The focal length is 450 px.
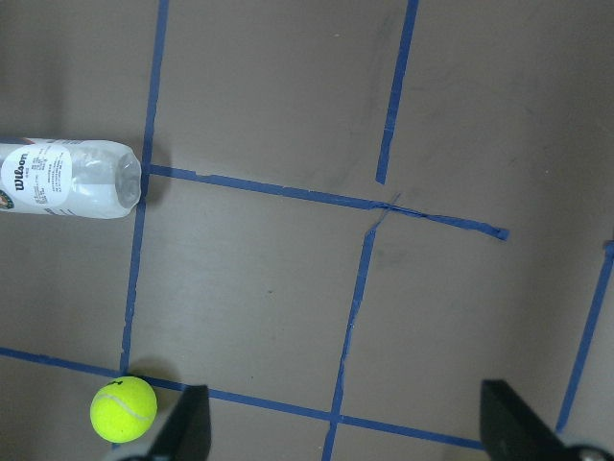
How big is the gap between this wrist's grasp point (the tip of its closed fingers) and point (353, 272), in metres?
0.307

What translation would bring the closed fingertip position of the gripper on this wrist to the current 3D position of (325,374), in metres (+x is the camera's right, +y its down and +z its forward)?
(0.007, 0.097, 0.324)

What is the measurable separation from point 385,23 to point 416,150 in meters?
0.124

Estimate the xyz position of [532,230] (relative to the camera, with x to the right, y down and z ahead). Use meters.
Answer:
(0.224, -0.002, 0.443)

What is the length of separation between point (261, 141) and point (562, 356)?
1.252ft

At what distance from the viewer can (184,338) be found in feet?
1.614

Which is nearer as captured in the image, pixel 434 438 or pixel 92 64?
pixel 92 64

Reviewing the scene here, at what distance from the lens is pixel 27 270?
1.626ft

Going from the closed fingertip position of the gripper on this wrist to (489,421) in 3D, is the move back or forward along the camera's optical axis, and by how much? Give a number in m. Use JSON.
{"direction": "back", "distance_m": 0.022}

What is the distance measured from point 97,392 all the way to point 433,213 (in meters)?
0.425

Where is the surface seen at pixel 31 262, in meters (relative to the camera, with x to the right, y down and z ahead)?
(-0.308, 0.034, 0.494)

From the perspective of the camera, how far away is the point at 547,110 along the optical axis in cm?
42.5

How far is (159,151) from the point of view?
46.2 centimetres

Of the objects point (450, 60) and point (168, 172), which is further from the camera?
point (168, 172)

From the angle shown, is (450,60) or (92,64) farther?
(92,64)

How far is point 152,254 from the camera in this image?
0.480 m

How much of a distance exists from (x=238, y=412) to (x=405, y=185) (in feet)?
1.016

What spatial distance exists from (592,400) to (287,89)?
45.0 centimetres

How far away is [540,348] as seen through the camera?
1.513 feet

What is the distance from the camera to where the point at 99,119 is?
1.516ft

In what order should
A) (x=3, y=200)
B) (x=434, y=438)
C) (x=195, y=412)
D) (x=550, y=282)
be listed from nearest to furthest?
(x=195, y=412), (x=3, y=200), (x=550, y=282), (x=434, y=438)

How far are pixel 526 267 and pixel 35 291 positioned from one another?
20.86 inches

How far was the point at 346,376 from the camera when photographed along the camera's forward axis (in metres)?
0.483

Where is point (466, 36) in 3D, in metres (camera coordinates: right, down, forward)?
(0.150, -0.185, 0.420)

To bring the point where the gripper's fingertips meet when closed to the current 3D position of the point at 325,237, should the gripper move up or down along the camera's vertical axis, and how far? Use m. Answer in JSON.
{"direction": "up", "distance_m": 0.052}

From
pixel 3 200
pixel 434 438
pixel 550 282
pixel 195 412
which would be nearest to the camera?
pixel 195 412

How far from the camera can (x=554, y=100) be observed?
42.3cm
